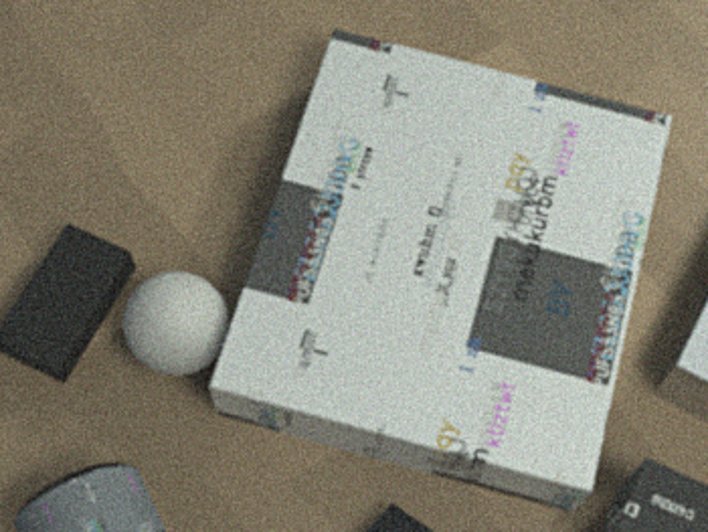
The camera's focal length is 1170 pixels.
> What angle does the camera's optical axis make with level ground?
66°
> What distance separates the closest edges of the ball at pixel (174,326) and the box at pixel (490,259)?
0.2 inches
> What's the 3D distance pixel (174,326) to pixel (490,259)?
6.8 inches
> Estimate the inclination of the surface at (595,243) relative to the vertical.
90°
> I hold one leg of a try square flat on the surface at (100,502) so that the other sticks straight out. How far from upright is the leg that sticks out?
21°
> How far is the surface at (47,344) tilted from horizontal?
0°
